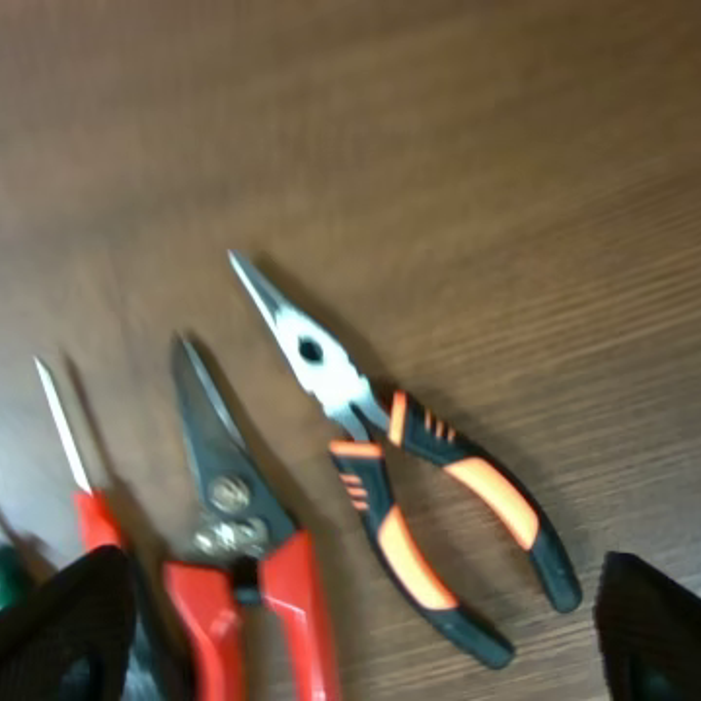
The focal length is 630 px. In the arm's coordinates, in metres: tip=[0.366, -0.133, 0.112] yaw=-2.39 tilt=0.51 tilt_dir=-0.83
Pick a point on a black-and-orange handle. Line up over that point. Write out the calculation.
Black-and-orange handle: at (419, 431)
Where the gripper would land: (363, 482)
Error right in the picture ≈ 0.018 m
Error up in the picture ≈ 0.016 m
Picture right, in the arm's axes = (cos(yaw), sin(yaw)) = (cos(-2.39), sin(-2.39)) = (-0.731, -0.683)
Picture up, in the arm's axes = (-sin(yaw), cos(yaw)) = (0.683, -0.731)
Move = error right × picture right + error up × picture up = 0.018 × (-0.731, -0.683) + 0.016 × (0.683, -0.731) = (-0.002, -0.024) m
New position = tip + move = (0.366, -0.133) + (-0.002, -0.024) = (0.364, -0.157) m
Length of the move = √((-0.002)² + (-0.024)²) = 0.024 m
Lined up to begin with (within 0.02 m)? 0.024 ≥ 0.02, so no
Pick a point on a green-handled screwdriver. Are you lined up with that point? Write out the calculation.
Green-handled screwdriver: at (0, 573)
Where the gripper would land: (363, 482)
Error right in the picture ≈ -0.123 m
Error up in the picture ≈ -0.034 m
Picture right, in the arm's axes = (cos(yaw), sin(yaw)) = (cos(-2.39), sin(-2.39)) = (-0.731, -0.683)
Picture up, in the arm's axes = (-sin(yaw), cos(yaw)) = (0.683, -0.731)
Move = error right × picture right + error up × picture up = -0.123 × (-0.731, -0.683) + (-0.034) × (0.683, -0.731) = (0.067, 0.109) m
New position = tip + move = (0.366, -0.133) + (0.067, 0.109) = (0.433, -0.024) m
Length of the move = √(0.067² + 0.109²) = 0.128 m
Lined up (within 0.02 m)? 0.128 ≥ 0.02, so no
